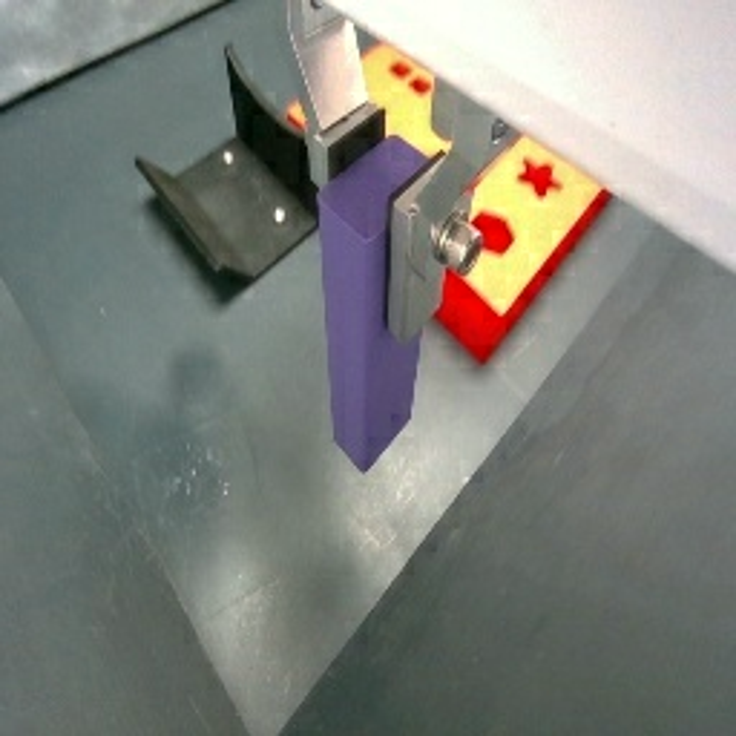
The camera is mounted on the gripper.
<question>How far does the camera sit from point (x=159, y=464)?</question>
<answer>About 305 mm.</answer>
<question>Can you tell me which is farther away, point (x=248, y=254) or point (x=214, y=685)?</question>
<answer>Point (x=248, y=254).</answer>
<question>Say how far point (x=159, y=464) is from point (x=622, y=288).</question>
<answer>About 377 mm.</answer>
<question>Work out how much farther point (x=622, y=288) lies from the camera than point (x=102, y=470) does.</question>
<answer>About 87 mm.</answer>
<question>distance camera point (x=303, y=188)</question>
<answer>About 390 mm.</answer>
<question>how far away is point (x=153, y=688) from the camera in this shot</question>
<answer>About 223 mm.</answer>
